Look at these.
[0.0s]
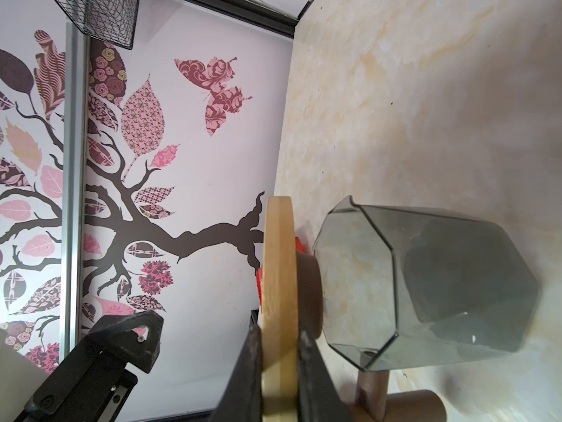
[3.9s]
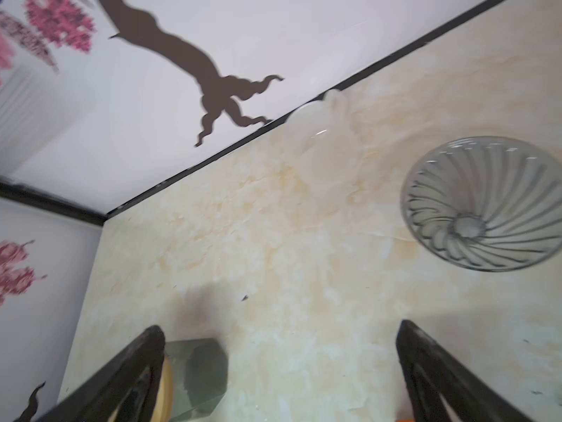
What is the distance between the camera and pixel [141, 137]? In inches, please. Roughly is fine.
21 inches
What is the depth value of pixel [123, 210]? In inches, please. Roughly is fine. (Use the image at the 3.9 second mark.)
28 inches
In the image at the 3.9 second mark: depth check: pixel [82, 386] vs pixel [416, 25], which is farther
Pixel [416, 25]
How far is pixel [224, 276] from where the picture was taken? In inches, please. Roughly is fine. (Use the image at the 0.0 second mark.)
26 inches
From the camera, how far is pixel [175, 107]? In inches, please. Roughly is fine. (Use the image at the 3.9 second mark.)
19 inches
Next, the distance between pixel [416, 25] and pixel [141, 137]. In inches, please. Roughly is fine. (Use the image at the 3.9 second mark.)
23 inches
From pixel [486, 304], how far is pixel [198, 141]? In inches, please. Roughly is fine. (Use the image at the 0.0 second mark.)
23 inches
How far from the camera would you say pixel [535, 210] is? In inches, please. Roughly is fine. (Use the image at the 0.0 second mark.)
5 inches
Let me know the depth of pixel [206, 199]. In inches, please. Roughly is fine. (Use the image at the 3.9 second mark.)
20 inches
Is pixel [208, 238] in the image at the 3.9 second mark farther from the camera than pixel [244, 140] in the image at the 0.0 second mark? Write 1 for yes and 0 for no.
0
